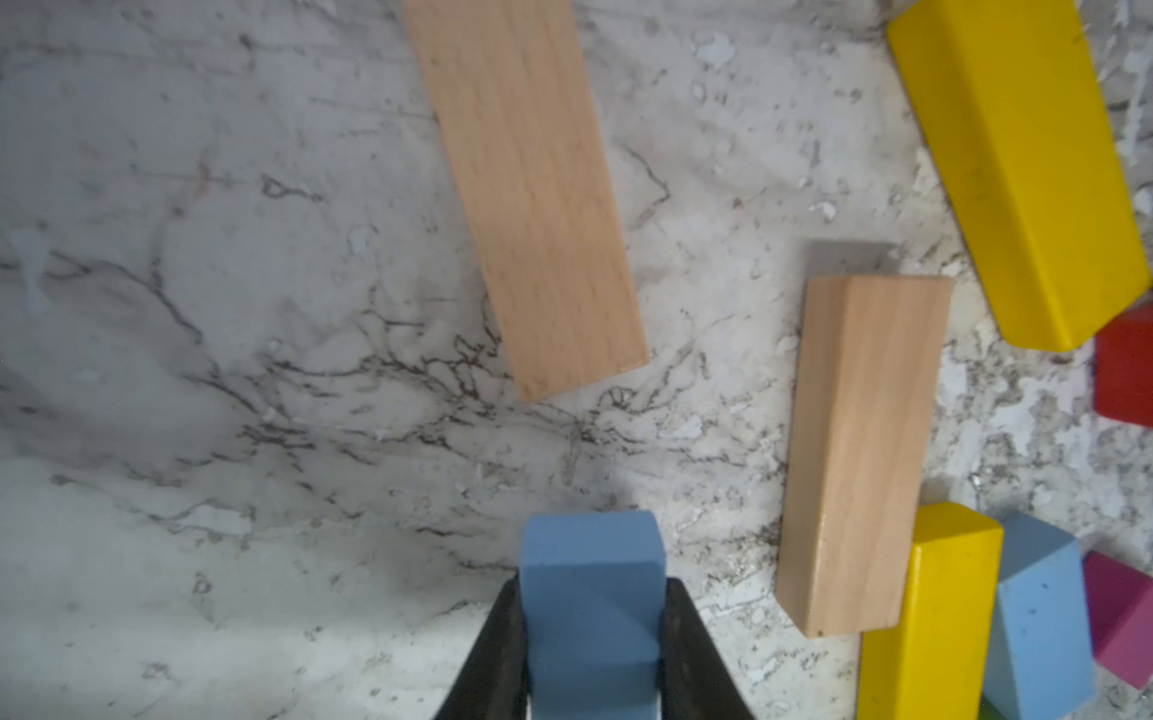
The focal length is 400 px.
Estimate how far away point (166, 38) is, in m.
0.077
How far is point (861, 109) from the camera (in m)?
0.102
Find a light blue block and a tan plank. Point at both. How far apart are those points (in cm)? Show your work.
Light blue block: at (590, 558), depth ≈ 8.0 cm
Tan plank: at (498, 51), depth ≈ 7.4 cm
Offset in the image plane ≈ 9.1 cm
Depth offset = 8.0 - 7.4 = 0.6 cm
Total distance = √(offset in the image plane² + depth offset²) = √(9.1² + 0.6²) = 9.1 cm
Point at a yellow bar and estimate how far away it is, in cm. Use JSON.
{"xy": [922, 661], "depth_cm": 11.8}
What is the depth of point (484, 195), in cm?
7.8
